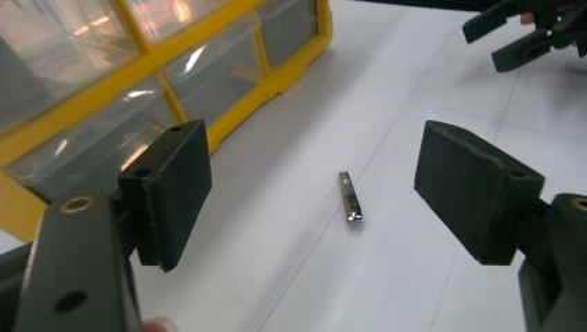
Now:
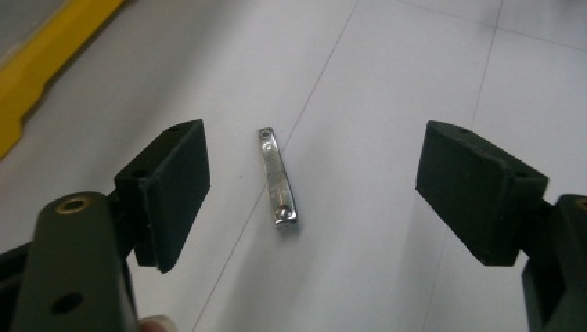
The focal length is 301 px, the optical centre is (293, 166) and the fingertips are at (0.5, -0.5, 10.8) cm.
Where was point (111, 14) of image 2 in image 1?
[253, 109]
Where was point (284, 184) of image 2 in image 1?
[354, 200]
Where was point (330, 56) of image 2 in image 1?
[386, 135]
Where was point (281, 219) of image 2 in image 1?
[352, 217]
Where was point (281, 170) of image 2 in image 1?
[352, 193]
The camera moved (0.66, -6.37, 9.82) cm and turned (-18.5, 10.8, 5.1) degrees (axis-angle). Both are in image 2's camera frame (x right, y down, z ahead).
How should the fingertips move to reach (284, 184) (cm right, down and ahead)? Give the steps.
Same point in image 1: (354, 200)
Lens distortion: small
With the camera's turn undone = (354, 200) rotated by (18.5, -10.8, -5.1) degrees = (295, 99)
Parallax in y = 99 - 184 = -85 px
Pixels from centre = 99 - 166 = -67 px
Depth = (focal length · move down - pixels from centre · move ahead) / parallax = (301 · (-6.37) - (-67) · 9.82) / (-85) = (-1917.37 - (-657.94)) / (-85) = -1259.43 / (-85) = 14.8 cm
Right of the camera = (x - centre x) · depth / focal length = (284 - 293) · 14.8 / 301 = -0.4 cm
Down from the camera = (y - centre y) · depth / focal length = (184 - 166) · 14.8 / 301 = 0.9 cm
Offset = (right, down, depth) - fingertips = (-0.4, 0.9, 14.8) - (0.5, -0.5, 10.8) = (-0.9, 1.4, 4.0) cm
Is that point where the fingertips would close? no
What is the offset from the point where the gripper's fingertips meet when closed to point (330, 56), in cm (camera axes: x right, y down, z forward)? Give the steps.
Same point in image 1: (386, 135)
Lens distortion: small
With the camera's turn undone = (386, 135) rotated by (18.5, -10.8, -5.1) degrees = (324, 27)
Parallax in y = 27 - 56 = -29 px
Pixels from centre = 27 - 166 = -139 px
Depth = (focal length · move down - pixels from centre · move ahead) / parallax = (301 · (-6.37) - (-139) · 9.82) / (-29) = (-1917.37 - (-1364.98)) / (-29) = -552.39 / (-29) = 19.0 cm
Right of the camera = (x - centre x) · depth / focal length = (330 - 293) · 19.0 / 301 = 2.3 cm
Down from the camera = (y - centre y) · depth / focal length = (56 - 166) · 19.0 / 301 = -6.9 cm
Offset = (right, down, depth) - fingertips = (2.3, -6.9, 19.0) - (0.5, -0.5, 10.8) = (1.8, -6.4, 8.2) cm
Is that point where the fingertips would close? no
